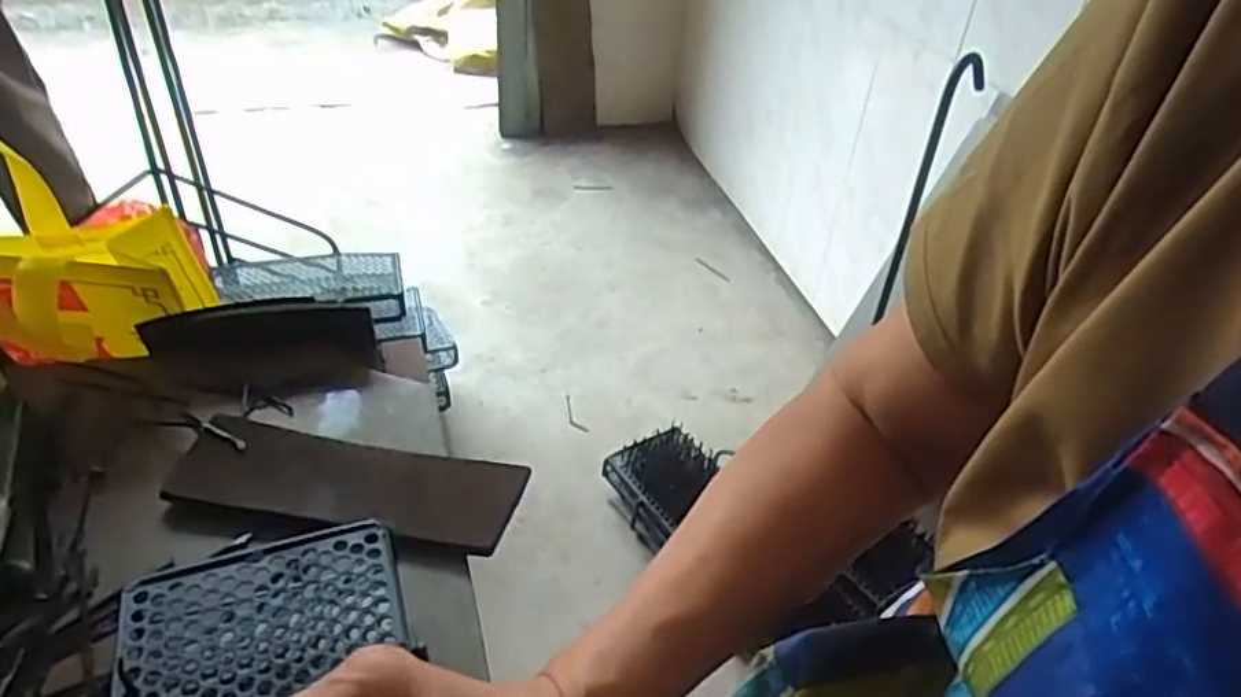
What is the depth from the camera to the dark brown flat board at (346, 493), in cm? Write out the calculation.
Edge pixels: (180, 457), (512, 516)
Physical size across the line of sight ≈ 25.7 cm
Apparent size = √((512 − 180)² + (516 − 457)²) = 337 px
Focal length ≈ 810 px
Depth = focal length × physical size / apparent size = 810 × 25.7 / 337 = 61.8 cm
